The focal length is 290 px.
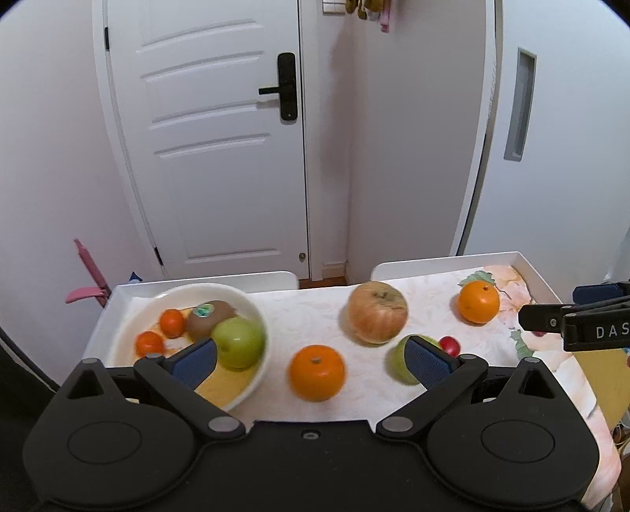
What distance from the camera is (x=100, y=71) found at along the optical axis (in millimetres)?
732

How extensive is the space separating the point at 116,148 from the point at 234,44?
64.7cm

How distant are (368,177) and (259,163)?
18.10 inches

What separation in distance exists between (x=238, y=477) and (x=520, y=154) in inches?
22.02

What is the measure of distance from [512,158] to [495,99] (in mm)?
114

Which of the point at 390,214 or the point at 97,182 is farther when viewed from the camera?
the point at 97,182

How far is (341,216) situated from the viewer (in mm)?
1350

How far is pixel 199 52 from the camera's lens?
0.808 meters

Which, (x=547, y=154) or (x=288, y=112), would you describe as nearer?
(x=547, y=154)

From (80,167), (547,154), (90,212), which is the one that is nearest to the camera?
(547,154)

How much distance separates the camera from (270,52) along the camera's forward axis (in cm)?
85.3

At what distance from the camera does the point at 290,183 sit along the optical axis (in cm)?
121.3

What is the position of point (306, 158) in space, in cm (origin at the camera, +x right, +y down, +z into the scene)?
(-2.5, -46.8, 115.0)

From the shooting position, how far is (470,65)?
0.316 meters

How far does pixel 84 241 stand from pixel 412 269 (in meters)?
1.051

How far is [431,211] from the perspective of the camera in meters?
0.556

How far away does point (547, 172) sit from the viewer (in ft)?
1.341

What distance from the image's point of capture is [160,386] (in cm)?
7.3

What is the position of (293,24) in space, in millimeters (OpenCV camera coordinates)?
(-68, -907, 788)

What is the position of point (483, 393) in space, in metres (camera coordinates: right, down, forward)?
(0.058, 0.041, 0.082)

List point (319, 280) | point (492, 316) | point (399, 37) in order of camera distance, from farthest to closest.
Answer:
point (319, 280) → point (399, 37) → point (492, 316)

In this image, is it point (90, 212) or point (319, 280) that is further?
point (319, 280)

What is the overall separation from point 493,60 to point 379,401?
1.599 feet
